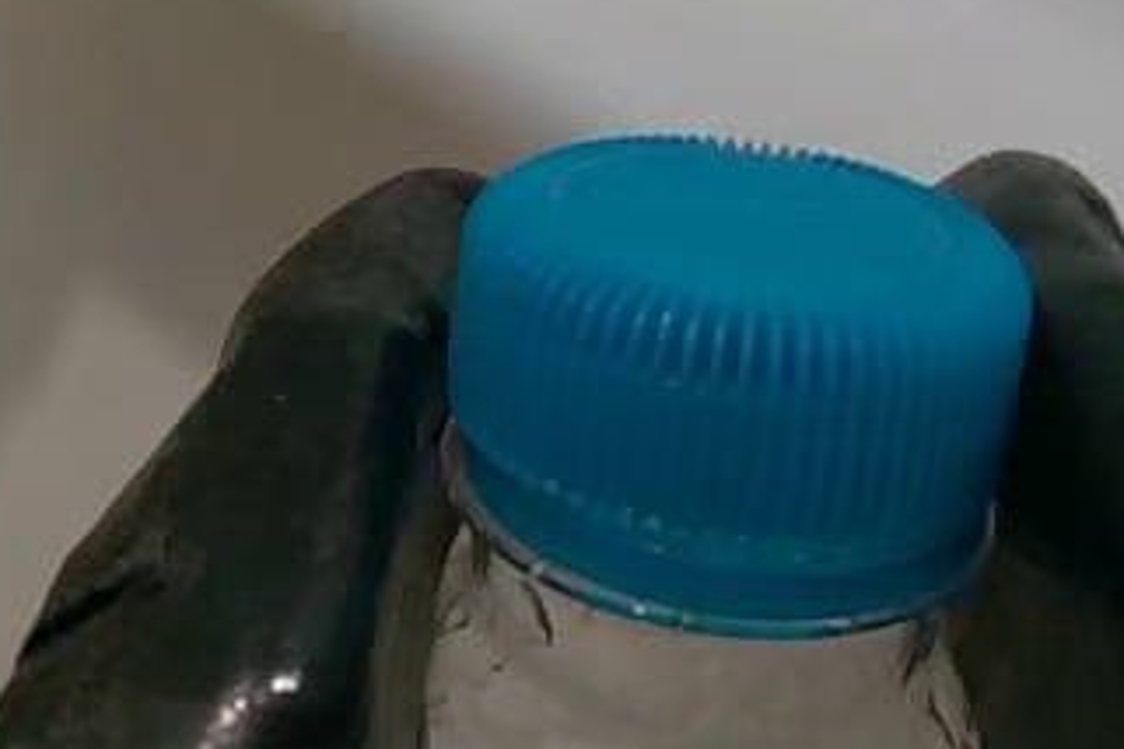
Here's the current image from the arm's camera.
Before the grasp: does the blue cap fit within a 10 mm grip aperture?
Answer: no
